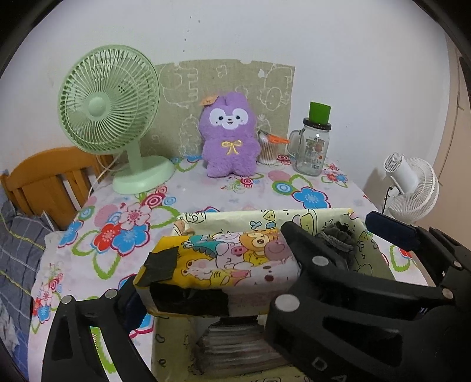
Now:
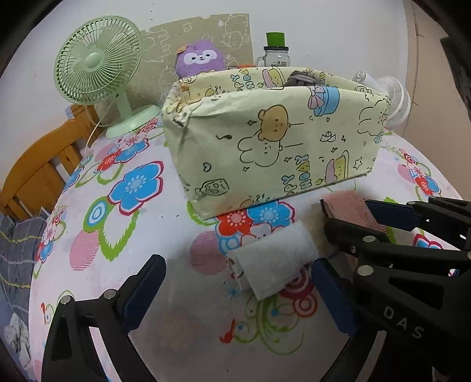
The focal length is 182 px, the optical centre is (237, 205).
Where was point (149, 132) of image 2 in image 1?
[154, 212]
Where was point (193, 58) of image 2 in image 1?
[221, 118]
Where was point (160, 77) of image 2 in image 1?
[182, 126]
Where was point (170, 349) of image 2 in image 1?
out of view
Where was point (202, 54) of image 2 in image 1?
[231, 115]
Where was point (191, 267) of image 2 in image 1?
out of view
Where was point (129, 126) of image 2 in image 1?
[136, 185]
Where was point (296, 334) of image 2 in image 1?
out of view
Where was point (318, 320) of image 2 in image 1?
out of view
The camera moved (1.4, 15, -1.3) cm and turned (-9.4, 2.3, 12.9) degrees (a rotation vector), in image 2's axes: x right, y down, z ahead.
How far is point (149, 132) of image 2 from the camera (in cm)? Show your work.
In image 1: (154, 212)
Lens distortion: too large to triangulate
Depth by eye ≈ 32.0 cm
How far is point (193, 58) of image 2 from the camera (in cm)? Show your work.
In image 1: (221, 118)
Lens distortion: too large to triangulate
Depth by eye ≈ 35.5 cm
